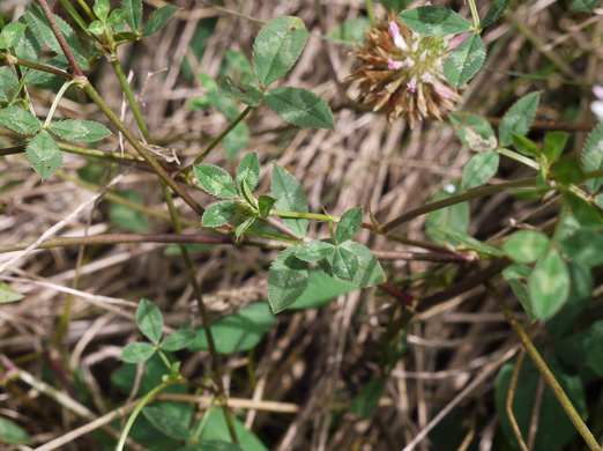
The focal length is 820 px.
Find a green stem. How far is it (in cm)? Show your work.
Pixel: (203, 316)
Endpoints: (162, 182), (238, 443)
Apparent span = √((238 − 162)² + (443 − 182)²) = 272 px
True span ≈ 5.4 cm
Depth = focal length × true span ÷ apparent span = 820 × 5.4 ÷ 272 = 16.3 cm
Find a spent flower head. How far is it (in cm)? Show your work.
Pixel: (404, 72)
Endpoints: (366, 43), (454, 110)
Apparent span = √((454 − 366)² + (110 − 43)²) = 111 px
True span ≈ 2.2 cm
Depth = focal length × true span ÷ apparent span = 820 × 2.2 ÷ 111 = 16.3 cm
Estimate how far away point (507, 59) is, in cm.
23.3
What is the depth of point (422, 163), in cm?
22.5
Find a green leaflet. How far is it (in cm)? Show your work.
Pixel: (237, 330)
Endpoints: (190, 349), (273, 315)
Apparent span = √((273 − 190)² + (349 − 315)²) = 90 px
True span ≈ 1.9 cm
Depth = focal length × true span ÷ apparent span = 820 × 1.9 ÷ 90 = 17.3 cm
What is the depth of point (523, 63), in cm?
23.3
